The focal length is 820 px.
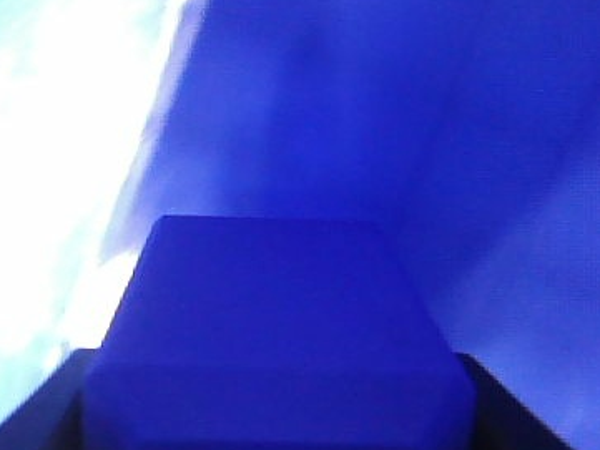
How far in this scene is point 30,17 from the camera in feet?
0.665

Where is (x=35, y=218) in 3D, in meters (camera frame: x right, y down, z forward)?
(-0.068, -0.002, 0.209)

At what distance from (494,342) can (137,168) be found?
0.097 m

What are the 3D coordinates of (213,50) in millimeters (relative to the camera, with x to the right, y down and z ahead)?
(-21, -42, 198)

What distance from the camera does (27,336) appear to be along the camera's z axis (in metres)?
0.213

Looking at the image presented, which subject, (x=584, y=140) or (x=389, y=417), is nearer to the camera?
(x=389, y=417)

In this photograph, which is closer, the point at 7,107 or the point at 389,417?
the point at 389,417

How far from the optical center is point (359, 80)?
196mm

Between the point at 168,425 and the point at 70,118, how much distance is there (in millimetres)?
136

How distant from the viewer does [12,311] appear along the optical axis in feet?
0.699

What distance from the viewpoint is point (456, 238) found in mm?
197

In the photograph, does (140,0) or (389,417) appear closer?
(389,417)

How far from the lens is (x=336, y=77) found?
19.7cm

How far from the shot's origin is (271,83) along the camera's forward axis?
7.81 inches

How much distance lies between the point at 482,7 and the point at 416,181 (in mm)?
43

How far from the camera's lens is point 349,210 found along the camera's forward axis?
200mm

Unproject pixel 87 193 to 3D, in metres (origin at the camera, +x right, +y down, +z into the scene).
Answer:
(-0.054, -0.008, 0.207)

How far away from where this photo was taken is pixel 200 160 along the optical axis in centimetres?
20.2

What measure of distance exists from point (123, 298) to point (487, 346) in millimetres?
116

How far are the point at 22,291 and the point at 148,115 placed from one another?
0.057m

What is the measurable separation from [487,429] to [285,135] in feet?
0.385
